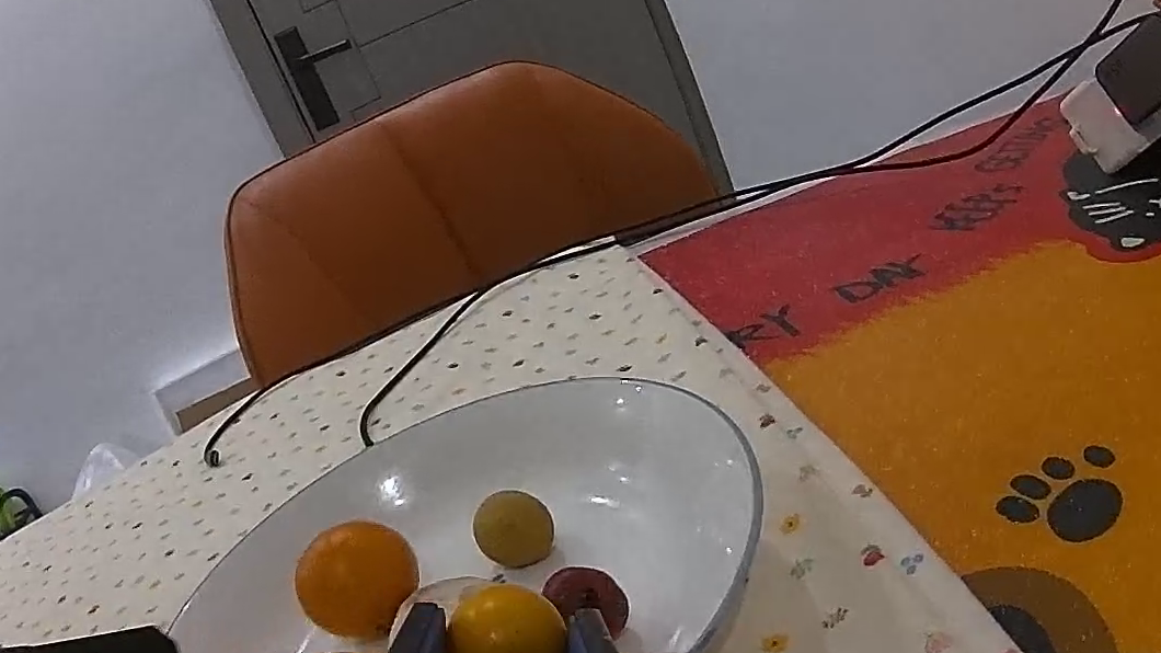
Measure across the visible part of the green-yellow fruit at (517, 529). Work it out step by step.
True size ≈ 2.8 cm
Edges: (472, 529), (554, 529)
Apparent size = 554 - 472 = 82 px
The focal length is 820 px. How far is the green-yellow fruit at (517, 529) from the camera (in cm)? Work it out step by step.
Depth = focal length · true size / apparent size = 820 · 2.8 / 82 = 28.0 cm
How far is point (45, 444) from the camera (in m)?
1.802
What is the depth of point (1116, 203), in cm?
34.1
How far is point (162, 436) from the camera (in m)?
1.835
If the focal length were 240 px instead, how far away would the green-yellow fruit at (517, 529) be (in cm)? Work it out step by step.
Depth = focal length · true size / apparent size = 240 · 2.8 / 82 = 8.2 cm
